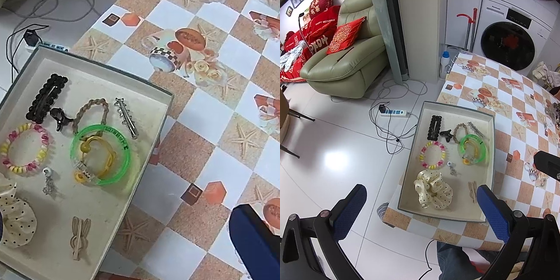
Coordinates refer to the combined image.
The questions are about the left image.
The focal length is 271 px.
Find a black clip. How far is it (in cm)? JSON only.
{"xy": [47, 98], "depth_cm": 37.3}
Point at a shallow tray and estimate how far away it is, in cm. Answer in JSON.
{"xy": [149, 90], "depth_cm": 36.5}
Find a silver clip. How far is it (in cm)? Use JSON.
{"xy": [127, 117], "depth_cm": 36.3}
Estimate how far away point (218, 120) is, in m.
0.368
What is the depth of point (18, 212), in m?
0.310
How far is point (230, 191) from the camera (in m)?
0.336
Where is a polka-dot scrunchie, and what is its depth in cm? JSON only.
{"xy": [10, 213], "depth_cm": 30.9}
